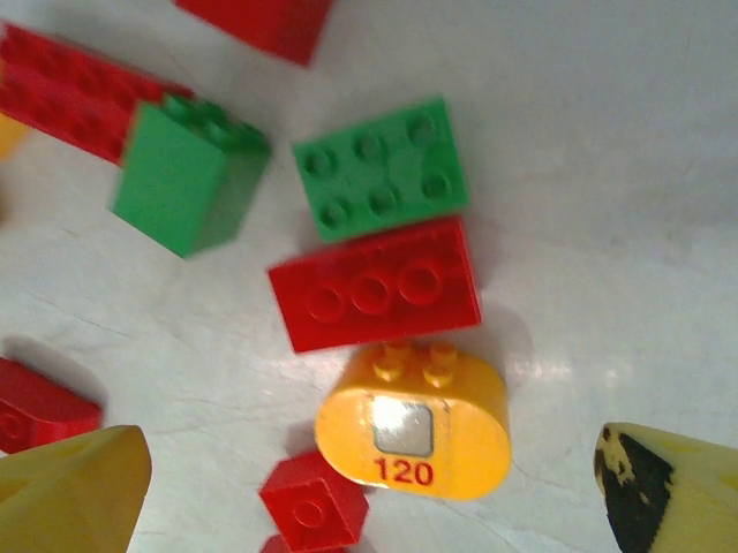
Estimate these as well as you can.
Question: Tell me the distance from the camera to the rounded orange brick at 413,421. Tell me briefly.
Answer: Around 5.6 inches.

Question: Can you see whether the spot at 399,198 or the spot at 331,498 is farther from the camera? Tell me briefly.
Answer: I think the spot at 331,498.

Question: Are the camera and the spot at 240,287 more than 4 inches apart?
Answer: Yep.

Question: Estimate how far from the lens the spot at 238,174 is. Tell me briefly.
Answer: Looks like 5.7 inches.

Question: Check the photo: how much farther is the spot at 219,348 than the spot at 442,357? Tell me briefly.
Answer: By about 1.6 inches.

